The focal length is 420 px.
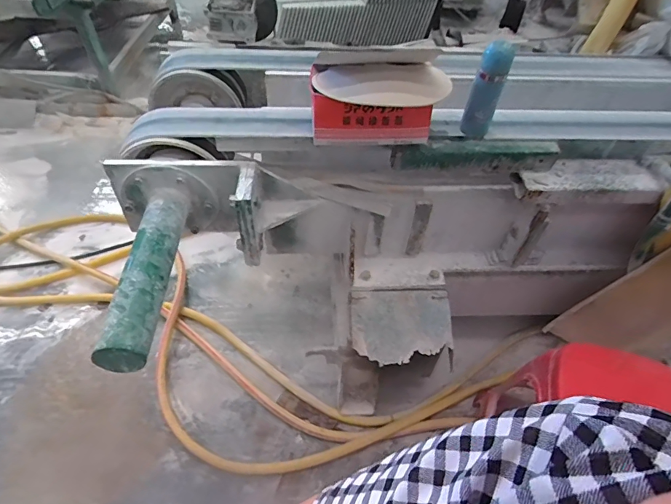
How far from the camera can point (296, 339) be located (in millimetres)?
1510

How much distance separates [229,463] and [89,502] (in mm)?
391

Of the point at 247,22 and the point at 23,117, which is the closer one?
the point at 247,22

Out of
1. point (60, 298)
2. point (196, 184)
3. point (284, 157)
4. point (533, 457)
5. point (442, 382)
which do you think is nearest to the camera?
point (533, 457)

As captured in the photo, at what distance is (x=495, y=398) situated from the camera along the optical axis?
1.310 meters

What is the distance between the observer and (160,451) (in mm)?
1231

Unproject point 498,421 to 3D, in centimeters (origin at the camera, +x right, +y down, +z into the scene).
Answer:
(9.0, 9.4, 23.4)

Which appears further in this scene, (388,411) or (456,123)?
(388,411)

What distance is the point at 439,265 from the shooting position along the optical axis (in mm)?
1198

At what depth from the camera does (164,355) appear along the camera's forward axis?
1.416m

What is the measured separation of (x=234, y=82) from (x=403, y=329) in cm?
85.3

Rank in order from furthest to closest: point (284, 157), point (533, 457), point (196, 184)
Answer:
1. point (284, 157)
2. point (196, 184)
3. point (533, 457)

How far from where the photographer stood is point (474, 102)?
3.165 ft

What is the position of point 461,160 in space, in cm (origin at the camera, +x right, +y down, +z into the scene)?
(28.9, -21.1, 97.6)

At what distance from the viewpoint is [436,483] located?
9.61 inches

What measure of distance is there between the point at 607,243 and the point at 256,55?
3.750 feet

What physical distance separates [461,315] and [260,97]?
39.43 inches

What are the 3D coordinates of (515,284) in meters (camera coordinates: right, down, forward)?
(0.589, 0.106, 1.384)

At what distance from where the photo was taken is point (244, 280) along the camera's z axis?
1.677m

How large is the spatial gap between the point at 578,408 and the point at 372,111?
72.9 cm

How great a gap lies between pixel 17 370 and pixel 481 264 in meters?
1.515

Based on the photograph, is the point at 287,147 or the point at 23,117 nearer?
the point at 287,147

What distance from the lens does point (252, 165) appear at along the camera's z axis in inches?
37.64
